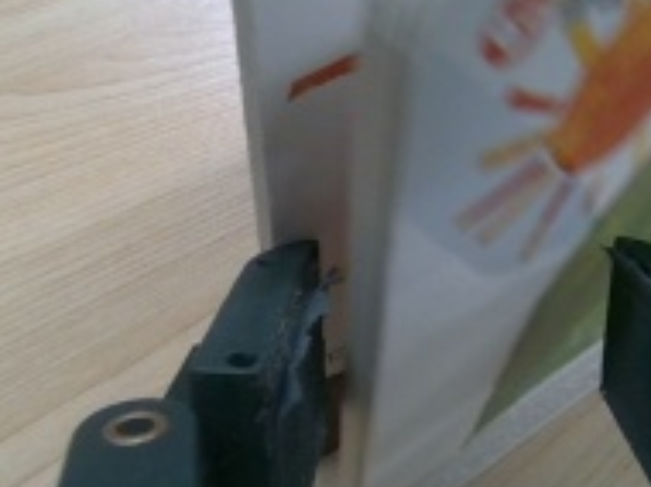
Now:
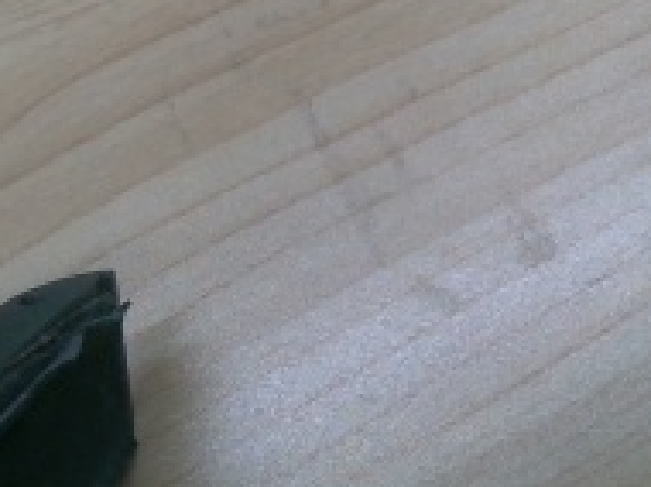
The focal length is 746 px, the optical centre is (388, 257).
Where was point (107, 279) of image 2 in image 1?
on the gripper
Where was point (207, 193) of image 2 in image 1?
out of view
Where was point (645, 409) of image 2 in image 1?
out of view
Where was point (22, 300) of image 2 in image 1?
on the gripper
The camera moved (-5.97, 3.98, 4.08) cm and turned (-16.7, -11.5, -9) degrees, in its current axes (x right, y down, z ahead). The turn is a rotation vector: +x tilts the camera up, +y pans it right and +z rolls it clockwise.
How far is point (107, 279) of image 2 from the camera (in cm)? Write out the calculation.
Match in image 1: it moves with the camera, so can't triangulate
Estimated depth: about 8.5 cm
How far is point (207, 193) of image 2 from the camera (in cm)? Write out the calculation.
Match in image 1: out of view, so can't triangulate
Estimated depth: about 11.2 cm
